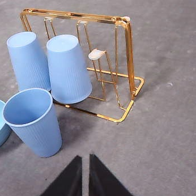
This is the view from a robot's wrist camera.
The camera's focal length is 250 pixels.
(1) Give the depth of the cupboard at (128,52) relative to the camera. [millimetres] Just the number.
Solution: 432
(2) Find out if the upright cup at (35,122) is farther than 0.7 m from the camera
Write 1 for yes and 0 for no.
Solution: 0
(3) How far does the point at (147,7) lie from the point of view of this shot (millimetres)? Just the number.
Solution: 765
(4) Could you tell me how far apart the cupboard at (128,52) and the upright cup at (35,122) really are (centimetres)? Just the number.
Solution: 19.2
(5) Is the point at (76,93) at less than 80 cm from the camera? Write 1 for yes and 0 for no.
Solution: 1
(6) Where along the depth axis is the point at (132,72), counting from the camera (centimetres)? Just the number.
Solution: 46.6
